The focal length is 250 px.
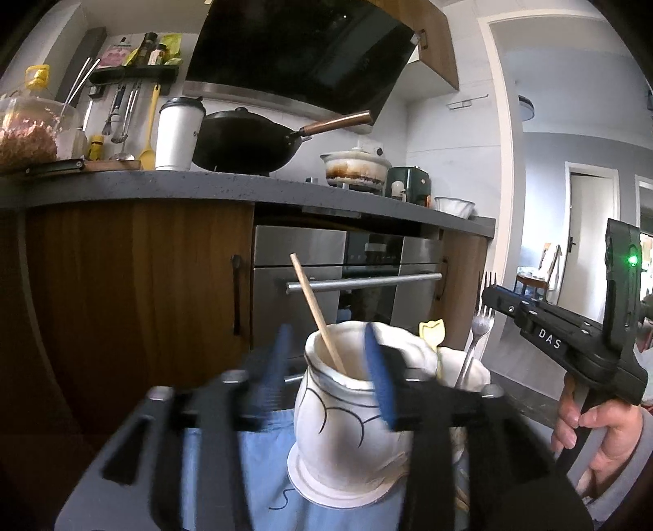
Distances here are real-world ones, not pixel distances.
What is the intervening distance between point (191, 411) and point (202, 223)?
1.218 ft

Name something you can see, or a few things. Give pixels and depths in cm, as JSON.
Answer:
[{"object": "steel fork", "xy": [477, 331], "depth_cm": 20.1}, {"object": "pale blue cloth", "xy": [265, 458], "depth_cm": 18.6}, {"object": "glazed cream ceramic jar", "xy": [347, 425], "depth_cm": 12.0}]

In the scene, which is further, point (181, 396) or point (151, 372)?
point (151, 372)

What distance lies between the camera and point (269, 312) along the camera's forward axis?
487 millimetres

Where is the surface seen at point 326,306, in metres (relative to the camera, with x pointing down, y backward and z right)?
(0.086, -0.555, 0.007)

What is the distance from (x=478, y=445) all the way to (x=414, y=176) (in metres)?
1.27

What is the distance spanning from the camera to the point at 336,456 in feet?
0.40

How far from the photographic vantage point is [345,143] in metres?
1.13

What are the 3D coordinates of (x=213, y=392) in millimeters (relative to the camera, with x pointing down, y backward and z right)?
(43, -74, -38)

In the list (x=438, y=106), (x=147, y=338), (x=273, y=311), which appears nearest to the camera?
(x=147, y=338)

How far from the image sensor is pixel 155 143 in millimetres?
690

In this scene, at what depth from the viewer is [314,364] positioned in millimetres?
131

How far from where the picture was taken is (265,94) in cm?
82.4

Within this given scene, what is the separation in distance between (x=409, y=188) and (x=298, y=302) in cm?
91.9

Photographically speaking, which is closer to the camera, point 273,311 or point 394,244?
point 273,311

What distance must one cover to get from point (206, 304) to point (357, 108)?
107.2 centimetres

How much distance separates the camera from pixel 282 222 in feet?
1.59

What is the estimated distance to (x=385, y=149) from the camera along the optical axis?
1266 millimetres
